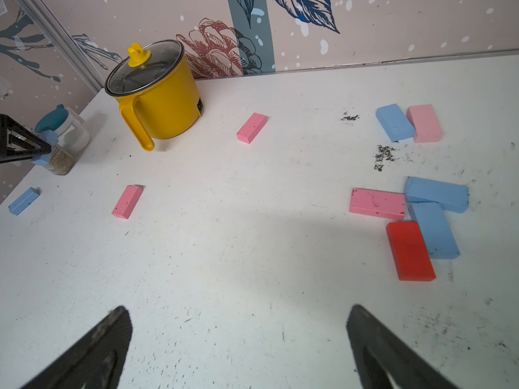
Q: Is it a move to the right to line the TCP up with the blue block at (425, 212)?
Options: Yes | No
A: Yes
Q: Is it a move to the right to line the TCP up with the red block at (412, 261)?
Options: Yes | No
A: Yes
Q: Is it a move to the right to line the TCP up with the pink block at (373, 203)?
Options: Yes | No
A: Yes
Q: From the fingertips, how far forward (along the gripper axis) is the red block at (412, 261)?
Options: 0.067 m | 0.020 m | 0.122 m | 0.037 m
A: 0.122 m
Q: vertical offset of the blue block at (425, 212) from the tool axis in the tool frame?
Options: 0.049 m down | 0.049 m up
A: 0.049 m down
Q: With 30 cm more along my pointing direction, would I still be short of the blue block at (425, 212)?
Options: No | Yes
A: No
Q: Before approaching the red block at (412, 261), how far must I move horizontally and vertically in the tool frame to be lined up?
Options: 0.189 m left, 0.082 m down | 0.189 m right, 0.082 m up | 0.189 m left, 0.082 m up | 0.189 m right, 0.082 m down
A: 0.189 m right, 0.082 m down
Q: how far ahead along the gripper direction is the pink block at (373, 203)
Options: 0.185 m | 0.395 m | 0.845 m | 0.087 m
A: 0.185 m
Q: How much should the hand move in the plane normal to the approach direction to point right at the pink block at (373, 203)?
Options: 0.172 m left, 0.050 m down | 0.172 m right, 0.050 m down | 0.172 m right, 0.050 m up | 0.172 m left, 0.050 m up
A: 0.172 m right, 0.050 m down
